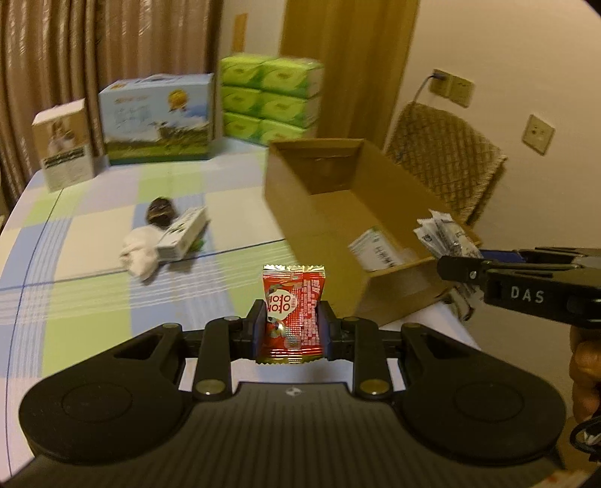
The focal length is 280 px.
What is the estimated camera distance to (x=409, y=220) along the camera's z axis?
471 millimetres

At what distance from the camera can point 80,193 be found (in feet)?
1.624

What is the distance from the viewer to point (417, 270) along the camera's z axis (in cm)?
29.1

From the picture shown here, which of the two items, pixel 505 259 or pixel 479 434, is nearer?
pixel 479 434

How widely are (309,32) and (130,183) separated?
24.63 inches

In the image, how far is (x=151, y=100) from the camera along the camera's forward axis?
51.5 cm

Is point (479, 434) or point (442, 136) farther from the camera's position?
point (442, 136)

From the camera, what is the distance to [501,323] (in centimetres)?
71.2

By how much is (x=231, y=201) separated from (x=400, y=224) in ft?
1.074

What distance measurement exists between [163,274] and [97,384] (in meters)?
0.365

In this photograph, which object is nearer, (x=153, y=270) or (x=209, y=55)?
(x=153, y=270)

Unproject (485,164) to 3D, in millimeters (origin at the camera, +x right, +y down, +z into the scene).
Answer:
(534, -208, 628)

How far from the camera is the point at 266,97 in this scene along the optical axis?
650 millimetres

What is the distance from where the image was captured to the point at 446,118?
725 millimetres

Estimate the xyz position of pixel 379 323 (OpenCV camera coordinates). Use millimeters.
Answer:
(114, 111, 350)

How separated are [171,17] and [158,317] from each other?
4.764 ft

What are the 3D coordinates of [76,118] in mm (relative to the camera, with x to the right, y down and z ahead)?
(-471, -262, 428)

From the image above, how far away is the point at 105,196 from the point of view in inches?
19.68

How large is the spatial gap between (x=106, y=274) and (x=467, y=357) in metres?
0.455

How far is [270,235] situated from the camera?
484 mm

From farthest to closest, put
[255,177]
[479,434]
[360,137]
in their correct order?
1. [360,137]
2. [255,177]
3. [479,434]

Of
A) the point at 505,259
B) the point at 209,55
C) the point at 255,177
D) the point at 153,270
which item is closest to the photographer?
the point at 505,259

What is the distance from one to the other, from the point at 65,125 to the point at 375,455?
0.696 metres
